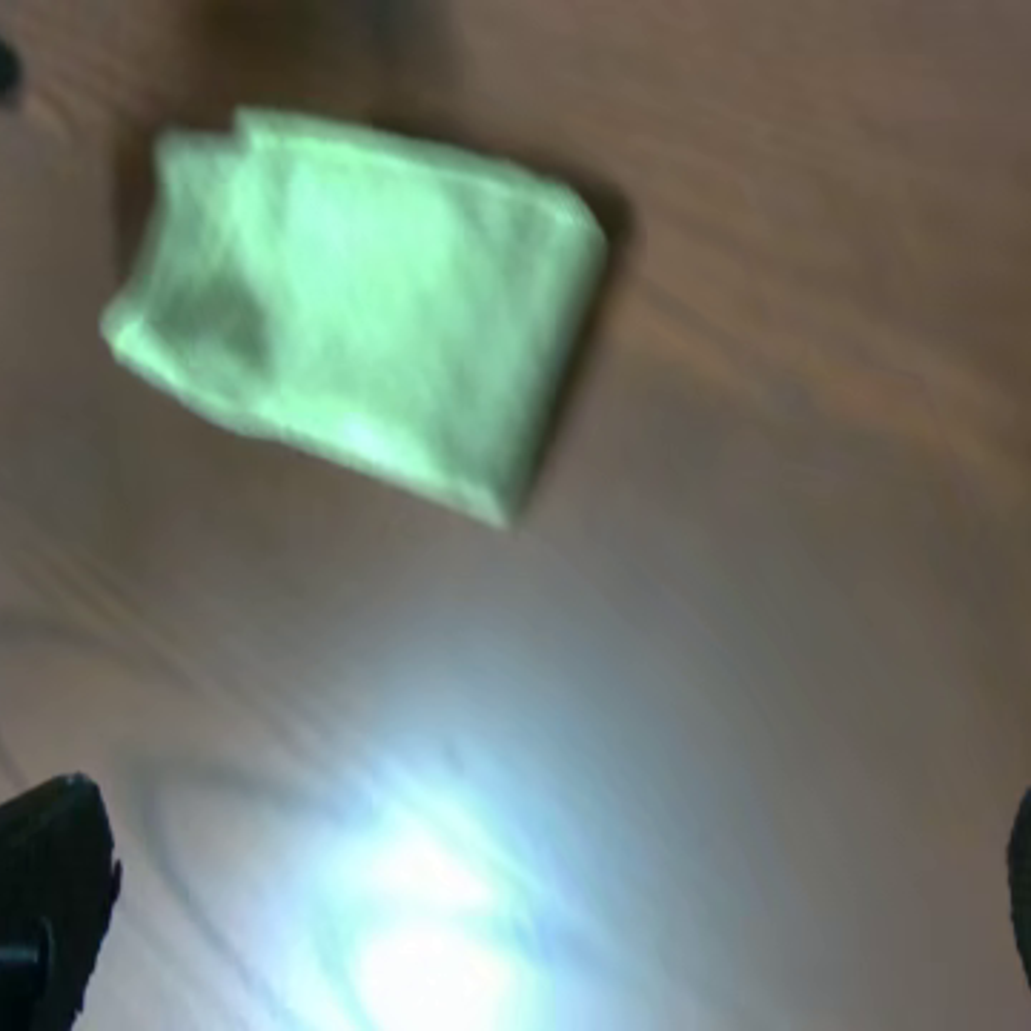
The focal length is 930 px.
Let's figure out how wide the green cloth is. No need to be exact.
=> About 4 in, judging by the image.
